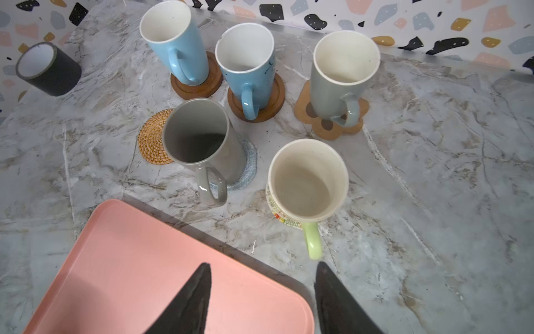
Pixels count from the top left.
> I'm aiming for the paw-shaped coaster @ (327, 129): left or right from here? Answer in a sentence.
For the paw-shaped coaster @ (327, 129), it's right.
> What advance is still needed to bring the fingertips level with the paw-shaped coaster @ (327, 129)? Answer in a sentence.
It's 249 millimeters.
